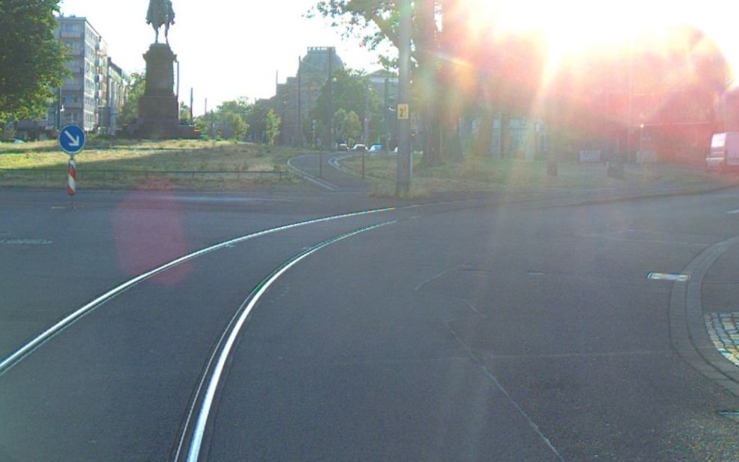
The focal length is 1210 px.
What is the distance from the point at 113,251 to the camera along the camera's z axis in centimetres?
1639

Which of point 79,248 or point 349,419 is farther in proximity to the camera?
point 79,248

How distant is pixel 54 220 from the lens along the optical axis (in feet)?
71.9

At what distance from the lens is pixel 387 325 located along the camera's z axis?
1055 centimetres

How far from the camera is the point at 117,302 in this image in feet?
37.5

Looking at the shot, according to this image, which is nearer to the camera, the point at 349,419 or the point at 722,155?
the point at 349,419

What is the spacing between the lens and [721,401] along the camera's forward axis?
792 centimetres

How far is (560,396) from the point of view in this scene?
307 inches

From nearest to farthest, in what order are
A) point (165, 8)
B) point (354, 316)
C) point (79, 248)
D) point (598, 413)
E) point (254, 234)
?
point (598, 413), point (354, 316), point (79, 248), point (254, 234), point (165, 8)

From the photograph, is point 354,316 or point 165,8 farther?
point 165,8

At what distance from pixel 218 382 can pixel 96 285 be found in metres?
5.21

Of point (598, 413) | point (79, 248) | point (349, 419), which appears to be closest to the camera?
point (349, 419)

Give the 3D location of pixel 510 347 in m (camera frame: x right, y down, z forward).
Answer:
(1.09, 0.86, 9.56)

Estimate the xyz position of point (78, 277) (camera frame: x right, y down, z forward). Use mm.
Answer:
(-3248, 500, 13337)

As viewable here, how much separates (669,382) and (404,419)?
7.83ft

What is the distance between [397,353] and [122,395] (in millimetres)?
2448

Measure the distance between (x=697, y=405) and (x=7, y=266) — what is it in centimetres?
894

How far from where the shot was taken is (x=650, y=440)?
6749 millimetres

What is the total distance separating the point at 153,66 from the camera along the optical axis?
77.0 meters

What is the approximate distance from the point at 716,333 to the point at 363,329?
3052 millimetres

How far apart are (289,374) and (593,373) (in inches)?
85.6

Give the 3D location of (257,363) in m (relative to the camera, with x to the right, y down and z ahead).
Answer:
(-0.78, 0.87, 8.43)

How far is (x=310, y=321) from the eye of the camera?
34.6 ft
